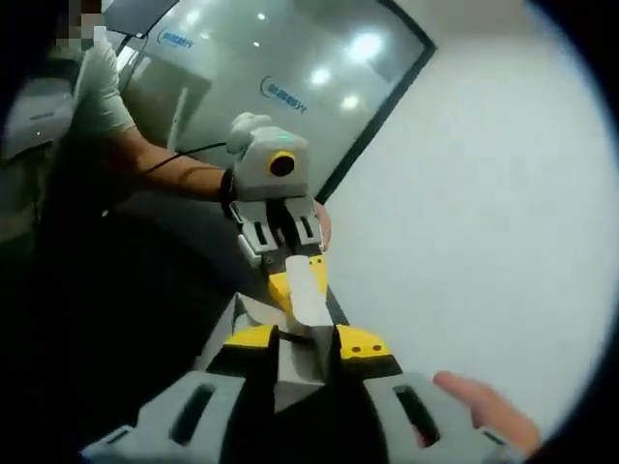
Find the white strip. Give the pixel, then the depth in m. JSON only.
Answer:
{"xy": [309, 290], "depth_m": 0.127}

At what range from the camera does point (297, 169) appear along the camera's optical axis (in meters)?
0.182

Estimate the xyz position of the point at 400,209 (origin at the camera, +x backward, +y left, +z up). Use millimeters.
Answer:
(-610, -299, 73)

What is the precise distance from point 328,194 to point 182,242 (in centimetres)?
73.4

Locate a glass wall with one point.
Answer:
[290, 68]

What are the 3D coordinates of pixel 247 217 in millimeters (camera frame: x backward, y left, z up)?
(-184, 56, 14)

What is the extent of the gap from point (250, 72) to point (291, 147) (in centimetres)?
83.4

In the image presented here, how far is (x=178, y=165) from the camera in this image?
0.953 feet

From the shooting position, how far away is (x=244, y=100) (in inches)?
28.49

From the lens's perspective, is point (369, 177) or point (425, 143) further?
point (369, 177)

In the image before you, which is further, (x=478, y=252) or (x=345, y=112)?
(x=345, y=112)

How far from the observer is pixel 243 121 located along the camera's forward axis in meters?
0.162

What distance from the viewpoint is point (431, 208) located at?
513mm

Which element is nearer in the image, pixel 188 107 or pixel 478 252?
pixel 478 252

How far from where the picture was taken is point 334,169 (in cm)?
98.3

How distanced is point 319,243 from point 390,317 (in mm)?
420

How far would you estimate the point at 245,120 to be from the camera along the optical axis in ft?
0.532

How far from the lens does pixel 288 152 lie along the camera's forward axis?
165 mm

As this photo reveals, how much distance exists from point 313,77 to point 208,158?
0.608 meters
